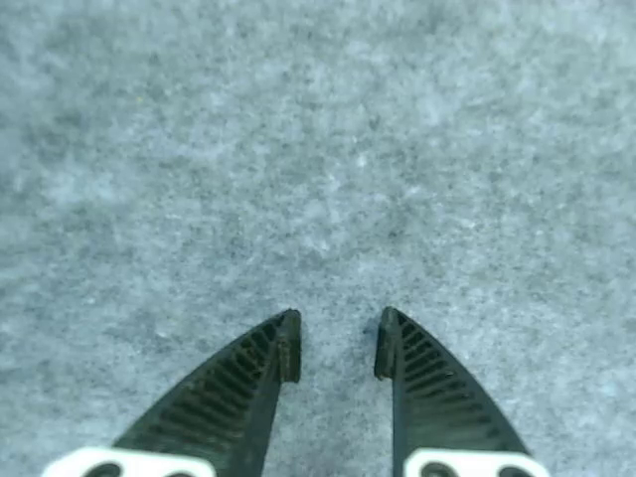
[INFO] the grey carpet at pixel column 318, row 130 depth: 11.6 centimeters
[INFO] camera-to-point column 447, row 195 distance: 12.0 centimeters
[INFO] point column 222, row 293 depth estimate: 11.9 centimeters
